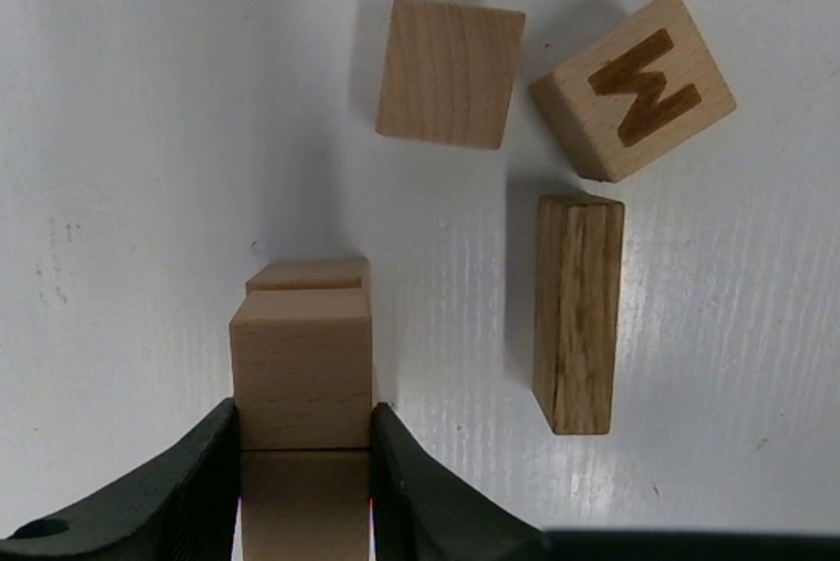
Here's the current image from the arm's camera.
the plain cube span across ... 3 centimeters
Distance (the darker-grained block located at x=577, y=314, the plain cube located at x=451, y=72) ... 6 centimeters
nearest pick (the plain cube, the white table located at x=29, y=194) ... the plain cube
